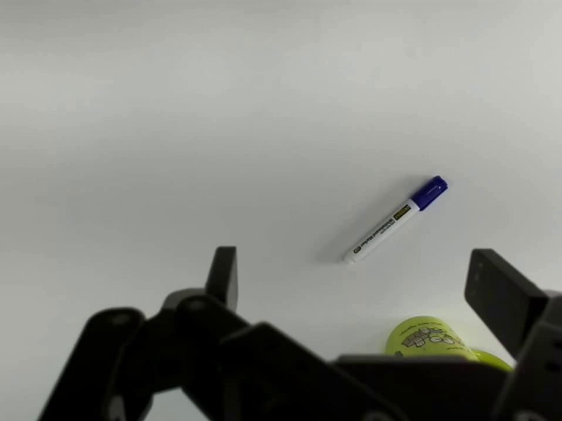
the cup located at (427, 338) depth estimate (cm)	44.9
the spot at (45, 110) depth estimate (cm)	44.3
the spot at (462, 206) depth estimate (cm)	46.6
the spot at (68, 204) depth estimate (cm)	46.5
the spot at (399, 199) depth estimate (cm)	46.4
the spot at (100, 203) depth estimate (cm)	46.5
